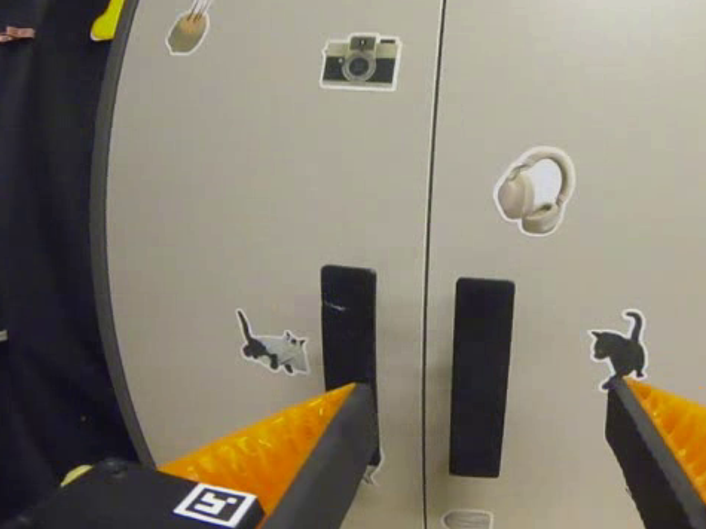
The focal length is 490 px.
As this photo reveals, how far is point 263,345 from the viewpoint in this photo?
0.32 metres

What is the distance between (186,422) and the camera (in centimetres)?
36.3

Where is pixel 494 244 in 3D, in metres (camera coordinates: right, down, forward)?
(0.079, -0.012, 0.259)

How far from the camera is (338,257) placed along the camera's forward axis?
0.952 feet

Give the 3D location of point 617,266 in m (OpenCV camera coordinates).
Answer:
(0.147, 0.006, 0.239)

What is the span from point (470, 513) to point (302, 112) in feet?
1.11

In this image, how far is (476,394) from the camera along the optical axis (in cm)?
25.2

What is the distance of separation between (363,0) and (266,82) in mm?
86

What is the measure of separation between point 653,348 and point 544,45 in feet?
0.72

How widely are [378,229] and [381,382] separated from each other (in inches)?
4.38

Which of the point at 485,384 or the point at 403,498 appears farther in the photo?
the point at 403,498

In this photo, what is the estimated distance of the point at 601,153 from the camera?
0.755 ft

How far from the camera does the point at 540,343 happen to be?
263mm

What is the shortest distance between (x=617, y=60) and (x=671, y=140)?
2.48 inches

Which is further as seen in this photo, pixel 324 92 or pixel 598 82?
pixel 324 92

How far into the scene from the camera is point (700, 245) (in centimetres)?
22.0

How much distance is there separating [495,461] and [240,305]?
194mm

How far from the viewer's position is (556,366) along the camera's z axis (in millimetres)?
263

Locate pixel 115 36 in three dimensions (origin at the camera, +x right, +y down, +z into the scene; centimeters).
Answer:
(-21.6, -19.3, 32.4)

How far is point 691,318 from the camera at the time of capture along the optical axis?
0.754 ft
